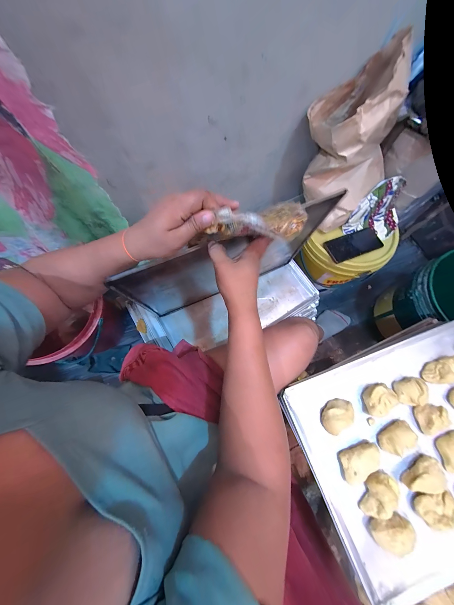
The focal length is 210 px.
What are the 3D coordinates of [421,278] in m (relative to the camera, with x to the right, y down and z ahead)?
(0.562, -0.070, 0.601)

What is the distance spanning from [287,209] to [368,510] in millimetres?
489

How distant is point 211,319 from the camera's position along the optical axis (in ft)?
2.107

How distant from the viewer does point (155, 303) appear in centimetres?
51.8

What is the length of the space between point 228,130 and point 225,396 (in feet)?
1.558

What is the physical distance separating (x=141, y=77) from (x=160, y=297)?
0.356 metres

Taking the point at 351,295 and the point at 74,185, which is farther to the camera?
the point at 351,295

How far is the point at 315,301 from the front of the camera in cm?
70.3

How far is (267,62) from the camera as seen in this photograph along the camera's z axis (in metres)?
0.328

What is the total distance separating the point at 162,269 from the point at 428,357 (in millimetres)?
555

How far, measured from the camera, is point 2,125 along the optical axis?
24.4 cm

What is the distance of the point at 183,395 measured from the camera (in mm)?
364

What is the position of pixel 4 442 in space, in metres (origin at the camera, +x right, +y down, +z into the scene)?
(-0.165, 0.104, 0.154)

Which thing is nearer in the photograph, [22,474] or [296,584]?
[22,474]

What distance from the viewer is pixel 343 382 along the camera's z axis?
41.5 centimetres

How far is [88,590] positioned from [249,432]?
16.1 centimetres

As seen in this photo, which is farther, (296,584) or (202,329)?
(202,329)

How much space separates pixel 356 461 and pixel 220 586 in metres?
0.314

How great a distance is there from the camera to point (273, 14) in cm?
27.5

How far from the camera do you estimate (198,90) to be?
310 millimetres

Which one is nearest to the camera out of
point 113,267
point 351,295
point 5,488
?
point 5,488

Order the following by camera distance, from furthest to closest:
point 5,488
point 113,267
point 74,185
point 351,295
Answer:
point 351,295
point 74,185
point 113,267
point 5,488

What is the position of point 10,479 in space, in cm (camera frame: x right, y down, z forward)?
(-14.6, 12.0, 14.1)
